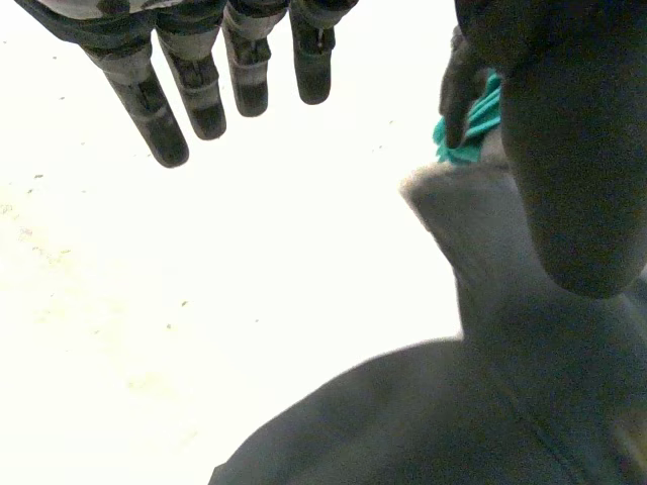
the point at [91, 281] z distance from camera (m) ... 0.55
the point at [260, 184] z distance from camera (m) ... 0.70
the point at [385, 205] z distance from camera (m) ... 0.82
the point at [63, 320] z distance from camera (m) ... 0.52
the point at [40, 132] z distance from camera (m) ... 0.55
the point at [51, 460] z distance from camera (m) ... 0.49
